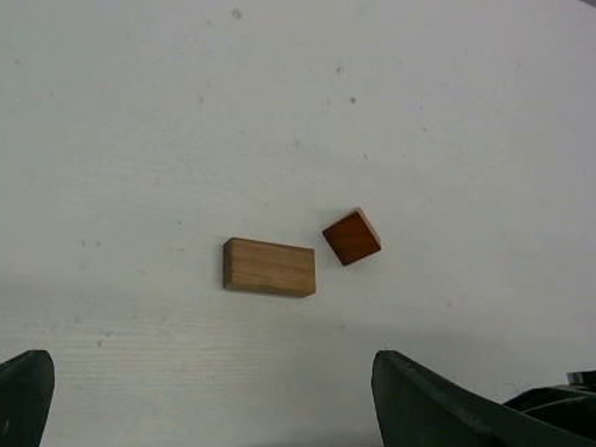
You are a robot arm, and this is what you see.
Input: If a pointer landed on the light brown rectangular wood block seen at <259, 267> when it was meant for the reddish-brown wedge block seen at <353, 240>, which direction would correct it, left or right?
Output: right
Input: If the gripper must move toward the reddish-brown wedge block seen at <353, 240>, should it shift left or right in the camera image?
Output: right
